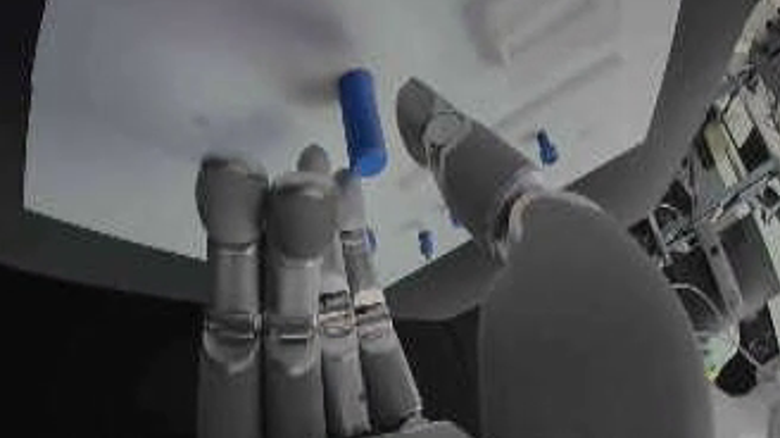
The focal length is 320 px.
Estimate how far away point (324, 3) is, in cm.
11.4
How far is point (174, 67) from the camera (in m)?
0.105
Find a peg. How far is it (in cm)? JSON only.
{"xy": [362, 115], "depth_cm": 13.1}
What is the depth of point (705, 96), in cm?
26.5
